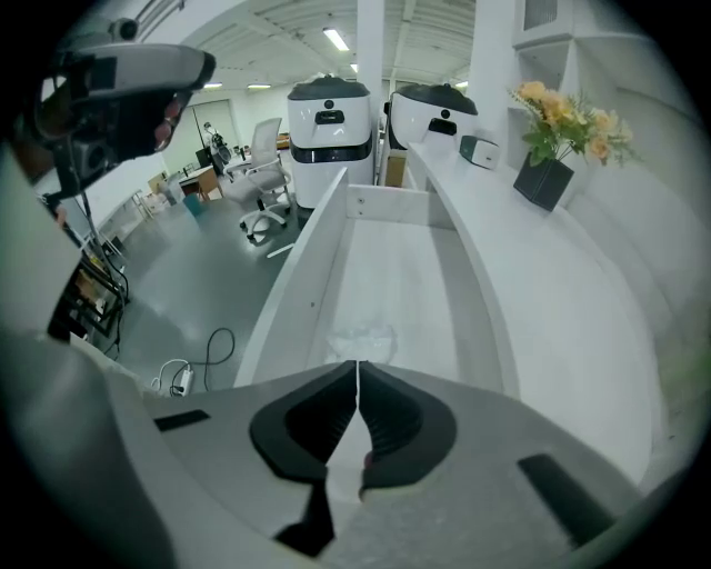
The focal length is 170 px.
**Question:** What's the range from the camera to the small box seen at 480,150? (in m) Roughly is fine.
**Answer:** 0.37 metres

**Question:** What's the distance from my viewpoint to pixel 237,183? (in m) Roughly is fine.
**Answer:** 1.10 metres

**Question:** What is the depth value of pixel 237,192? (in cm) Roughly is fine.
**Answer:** 106 centimetres

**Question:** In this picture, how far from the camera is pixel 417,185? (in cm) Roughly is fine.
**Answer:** 43 centimetres

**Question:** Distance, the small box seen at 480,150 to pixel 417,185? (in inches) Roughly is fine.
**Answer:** 10 inches

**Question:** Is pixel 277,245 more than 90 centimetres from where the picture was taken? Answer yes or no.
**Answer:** Yes

